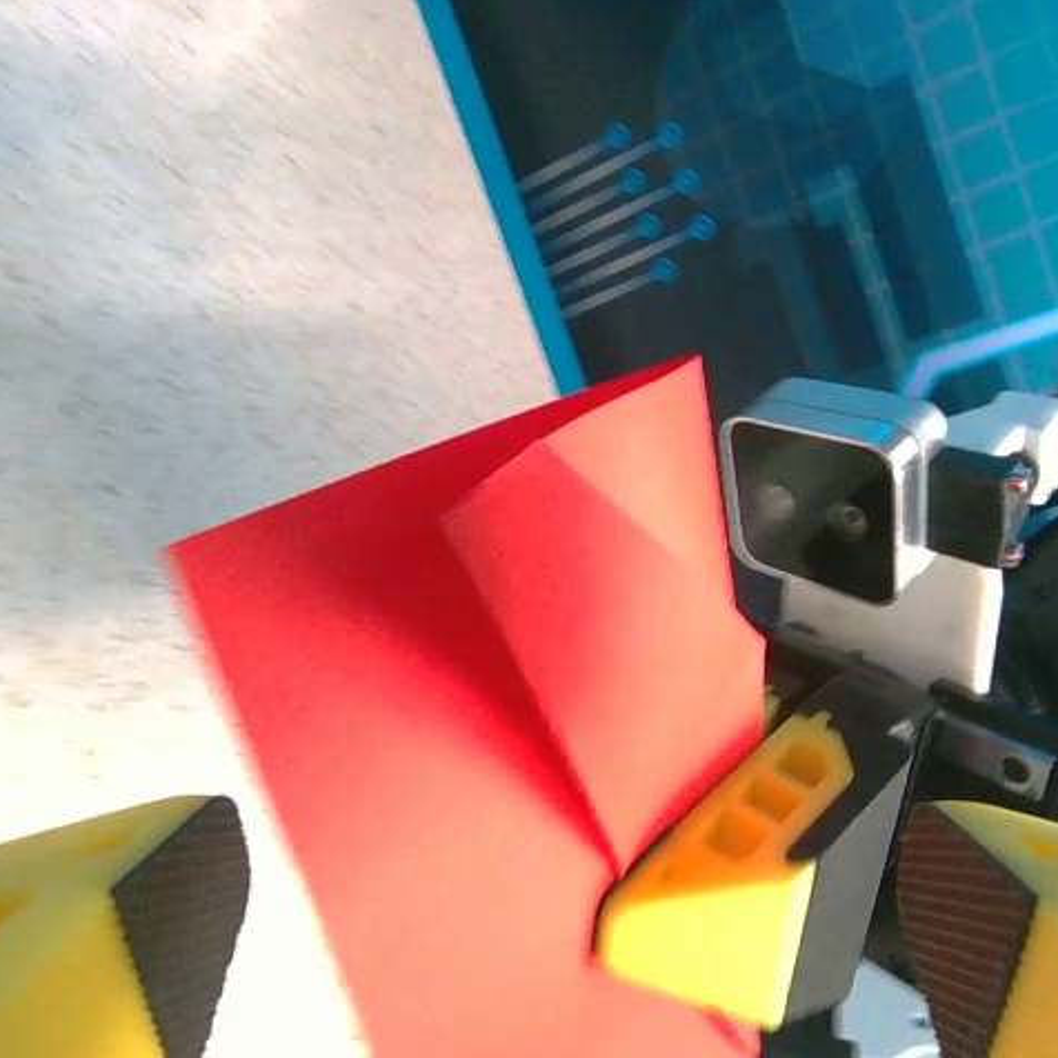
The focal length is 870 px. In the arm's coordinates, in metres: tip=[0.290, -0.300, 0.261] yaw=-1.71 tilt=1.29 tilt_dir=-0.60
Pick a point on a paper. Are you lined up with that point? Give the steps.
Paper: at (450, 636)
Spot straight below the gripper: (307, 875)
Error right in the picture ≈ 0.003 m
Error up in the picture ≈ 0.031 m
Picture right, in the arm's axes = (cos(yaw), sin(yaw)) = (cos(-1.71), sin(-1.71)) = (-0.139, -0.990)
Picture up, in the arm's axes = (-sin(yaw), cos(yaw)) = (0.990, -0.139)
Move = error right * picture right + error up * picture up = 0.003 * (-0.139, -0.990) + 0.031 * (0.990, -0.139) = (0.030, -0.007) m
Target = tip + move = (0.290, -0.300) + (0.030, -0.007) = (0.320, -0.307) m
Length of the move = sqrt(0.030^2 + (-0.007)^2) = 0.031 m
Lined up (within 0.02 m)? 0.031 >= 0.02, so no
